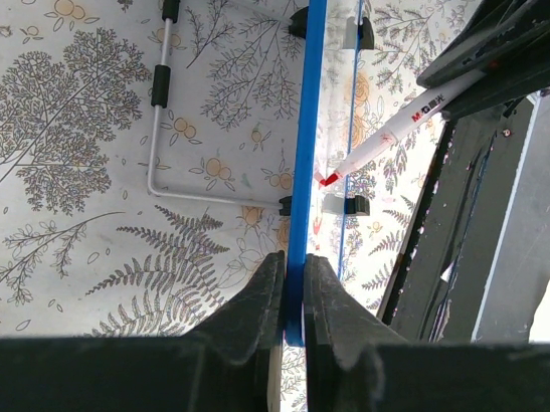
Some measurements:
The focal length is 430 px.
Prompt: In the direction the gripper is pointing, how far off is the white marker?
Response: around 6.2 centimetres

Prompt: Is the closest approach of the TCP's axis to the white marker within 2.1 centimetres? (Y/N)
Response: N

